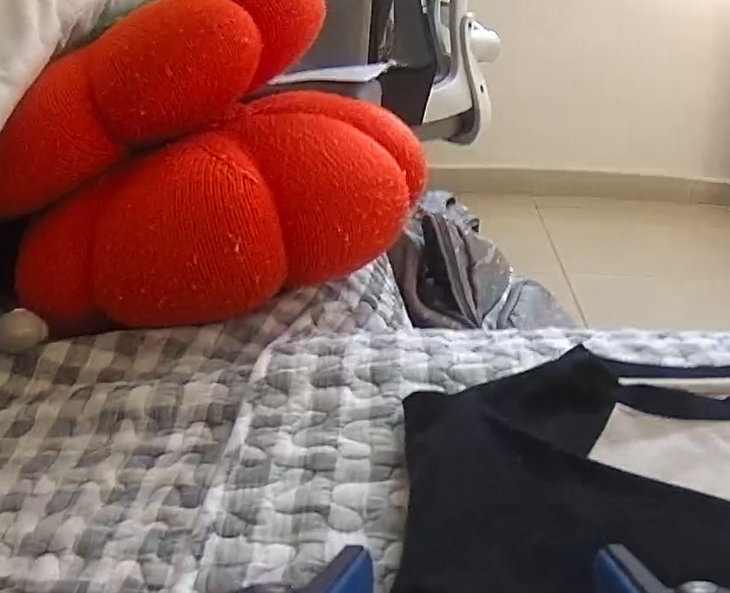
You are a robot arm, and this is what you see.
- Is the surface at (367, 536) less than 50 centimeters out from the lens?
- yes
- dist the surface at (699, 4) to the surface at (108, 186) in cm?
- 213.9 centimeters
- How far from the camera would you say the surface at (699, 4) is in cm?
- 186.5 centimeters
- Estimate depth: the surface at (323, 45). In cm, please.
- 92.7 centimeters
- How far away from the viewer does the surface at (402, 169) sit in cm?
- 51.9 centimeters
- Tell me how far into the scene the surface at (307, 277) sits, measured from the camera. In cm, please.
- 45.9 centimeters
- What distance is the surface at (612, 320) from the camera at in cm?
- 131.2 centimeters
